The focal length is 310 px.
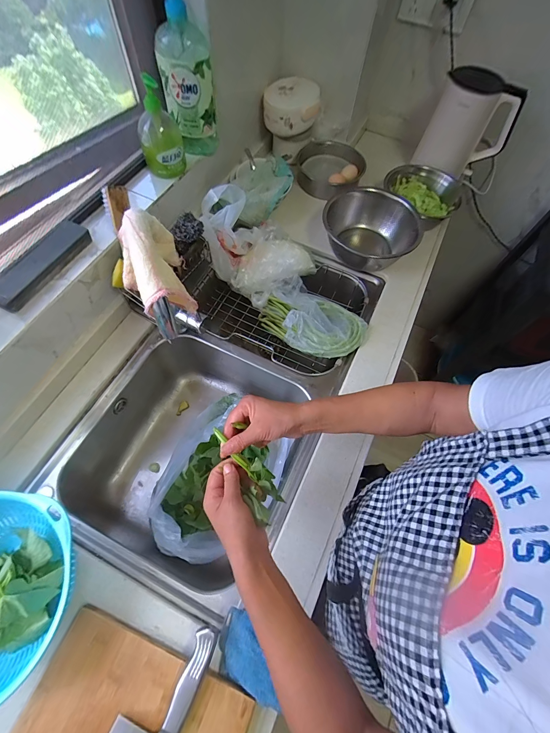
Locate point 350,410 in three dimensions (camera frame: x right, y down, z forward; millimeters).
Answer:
(105, 61, 436)

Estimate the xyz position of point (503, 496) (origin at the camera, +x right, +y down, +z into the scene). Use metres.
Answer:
(0.180, 0.102, 0.246)

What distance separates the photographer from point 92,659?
1.424 feet

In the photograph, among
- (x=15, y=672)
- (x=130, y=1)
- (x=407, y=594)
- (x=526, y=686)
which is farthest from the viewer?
(x=130, y=1)

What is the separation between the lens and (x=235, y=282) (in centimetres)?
78.4

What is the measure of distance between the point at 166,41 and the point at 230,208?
30.0 centimetres

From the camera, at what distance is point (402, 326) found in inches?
29.20

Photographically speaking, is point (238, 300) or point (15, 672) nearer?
point (15, 672)

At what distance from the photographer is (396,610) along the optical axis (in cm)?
25.6

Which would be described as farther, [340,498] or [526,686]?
[340,498]

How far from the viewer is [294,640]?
337 mm

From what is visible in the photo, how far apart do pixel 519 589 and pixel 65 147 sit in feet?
3.141

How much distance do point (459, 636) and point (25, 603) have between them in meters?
0.525

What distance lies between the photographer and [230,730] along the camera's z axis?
0.412m

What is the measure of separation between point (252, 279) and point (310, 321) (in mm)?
184

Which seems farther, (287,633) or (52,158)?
(52,158)

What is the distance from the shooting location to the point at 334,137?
100.0 centimetres

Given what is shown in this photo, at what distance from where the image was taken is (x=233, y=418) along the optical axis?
1.427 ft

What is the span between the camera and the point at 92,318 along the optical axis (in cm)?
63.2

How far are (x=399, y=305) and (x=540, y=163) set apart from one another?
77.3 cm

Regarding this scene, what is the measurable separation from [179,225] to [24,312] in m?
0.326

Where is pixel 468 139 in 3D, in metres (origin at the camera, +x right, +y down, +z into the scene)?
(0.626, -0.734, 1.012)

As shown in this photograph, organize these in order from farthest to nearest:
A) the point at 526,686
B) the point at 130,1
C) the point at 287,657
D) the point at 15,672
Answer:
the point at 130,1 → the point at 15,672 → the point at 287,657 → the point at 526,686
